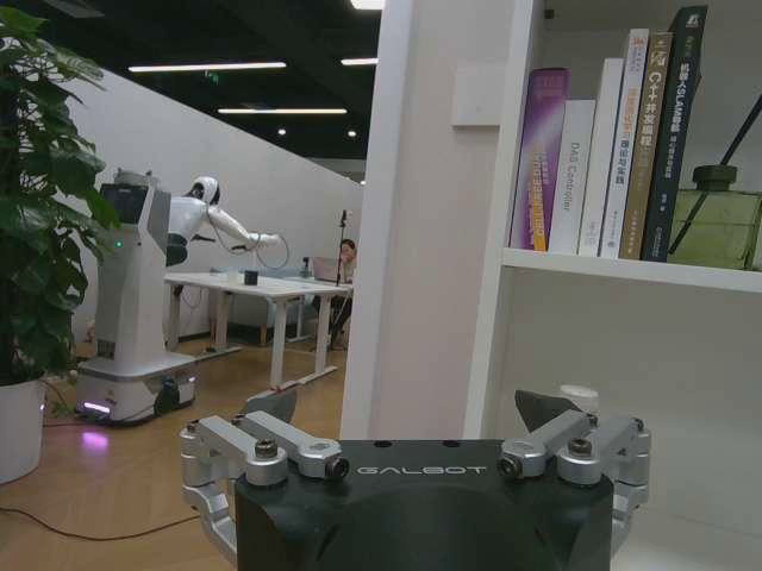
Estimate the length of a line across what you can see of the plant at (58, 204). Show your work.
Physical size ~ 130.7 cm
Edge pixels: (58, 48), (58, 372)
Apparent size = 372 - 48 = 324 px
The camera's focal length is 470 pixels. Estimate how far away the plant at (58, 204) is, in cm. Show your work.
Distance = focal length * physical size / apparent size = 470 * 130.7 / 324 = 189.6 cm
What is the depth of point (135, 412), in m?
2.479
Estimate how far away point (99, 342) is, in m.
2.456
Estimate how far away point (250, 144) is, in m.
4.996
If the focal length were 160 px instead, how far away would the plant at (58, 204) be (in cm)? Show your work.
Distance = focal length * physical size / apparent size = 160 * 130.7 / 324 = 64.5 cm
